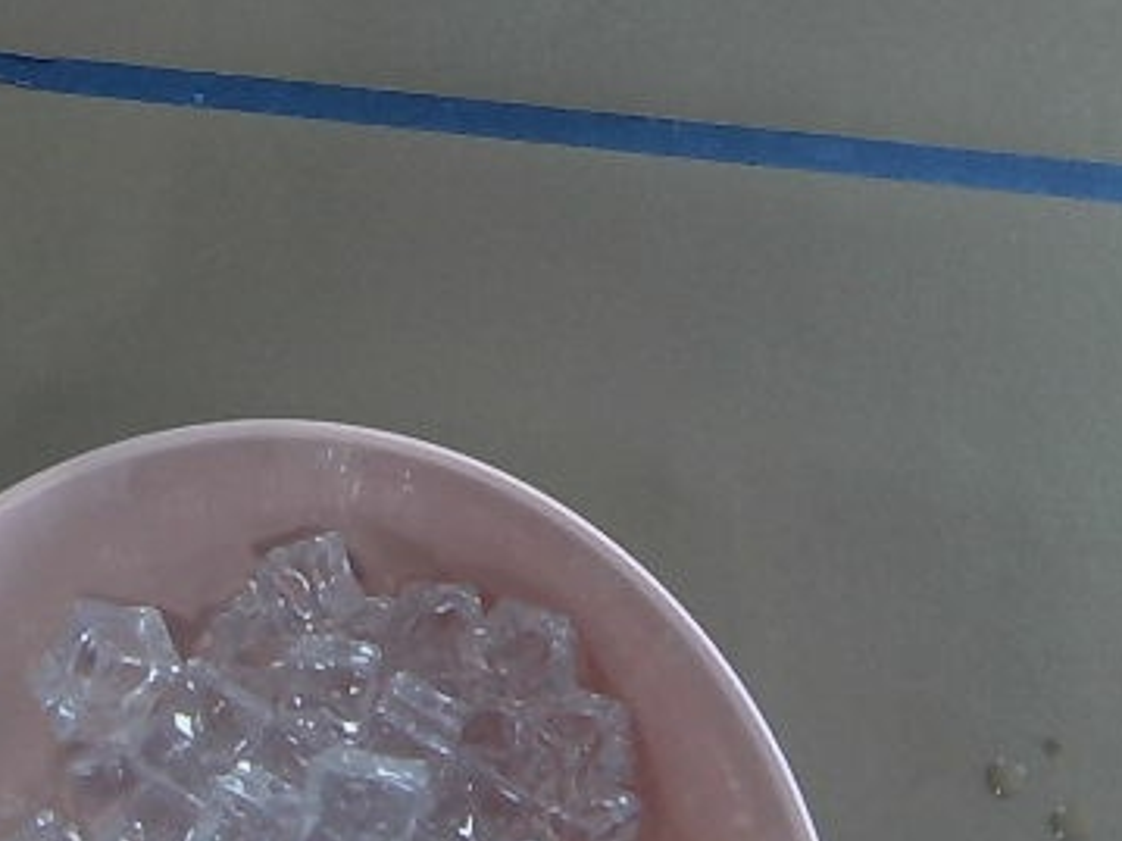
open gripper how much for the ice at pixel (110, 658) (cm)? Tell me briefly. For the ice at pixel (110, 658), the width is 3.2 cm.
